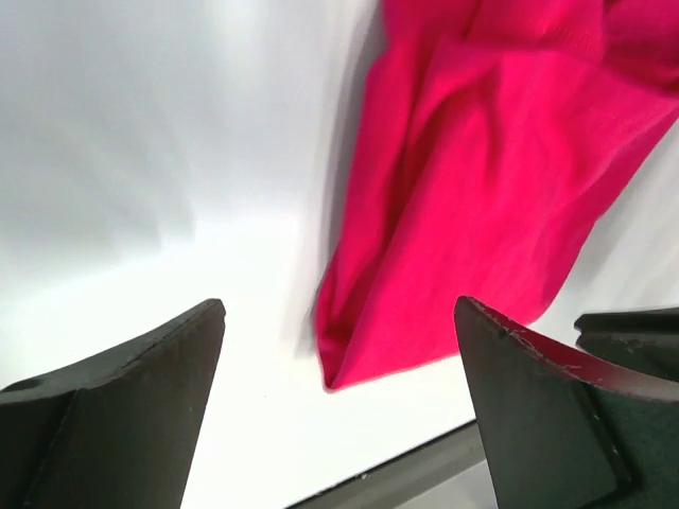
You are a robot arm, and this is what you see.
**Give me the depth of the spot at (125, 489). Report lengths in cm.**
8.2 cm.

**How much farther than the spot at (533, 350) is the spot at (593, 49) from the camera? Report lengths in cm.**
6.3 cm.

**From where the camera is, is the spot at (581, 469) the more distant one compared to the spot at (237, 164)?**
No.

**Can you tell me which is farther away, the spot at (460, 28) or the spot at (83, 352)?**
The spot at (83, 352).

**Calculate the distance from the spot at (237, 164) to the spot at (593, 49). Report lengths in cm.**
14.3 cm.

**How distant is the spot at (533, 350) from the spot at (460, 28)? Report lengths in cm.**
11.2 cm.

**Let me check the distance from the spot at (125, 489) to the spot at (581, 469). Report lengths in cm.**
8.7 cm.

